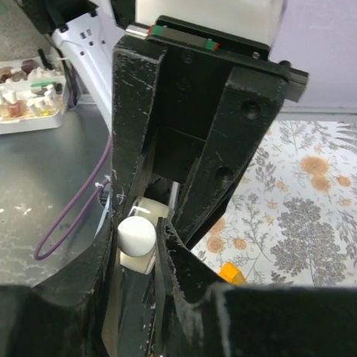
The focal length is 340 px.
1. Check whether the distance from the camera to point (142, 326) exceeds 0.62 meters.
no
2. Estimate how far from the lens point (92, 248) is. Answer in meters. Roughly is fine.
approximately 0.10 meters
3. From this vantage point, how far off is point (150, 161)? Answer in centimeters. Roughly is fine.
approximately 18 centimeters
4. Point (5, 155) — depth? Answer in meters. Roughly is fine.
approximately 0.73 meters
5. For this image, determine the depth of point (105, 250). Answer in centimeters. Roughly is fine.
approximately 10 centimeters
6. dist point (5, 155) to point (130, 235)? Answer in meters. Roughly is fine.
approximately 0.72 meters
